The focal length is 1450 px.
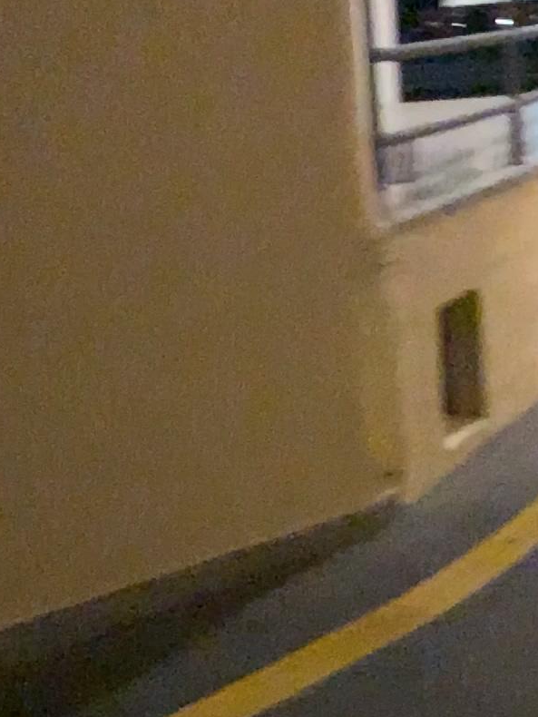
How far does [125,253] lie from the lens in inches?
147

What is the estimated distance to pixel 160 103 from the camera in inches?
147

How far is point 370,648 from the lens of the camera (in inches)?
134

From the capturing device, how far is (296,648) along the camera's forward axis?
3.43 m

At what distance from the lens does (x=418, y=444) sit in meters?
4.74

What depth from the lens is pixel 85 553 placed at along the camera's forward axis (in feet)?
12.3

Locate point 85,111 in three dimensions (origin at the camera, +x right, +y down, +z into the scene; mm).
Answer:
(-447, -603, 3588)

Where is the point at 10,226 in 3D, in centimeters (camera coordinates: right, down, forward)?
(-62, -31, 349)

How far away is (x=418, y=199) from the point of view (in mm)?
4972

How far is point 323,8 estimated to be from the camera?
4055mm

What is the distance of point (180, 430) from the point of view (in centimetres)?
391
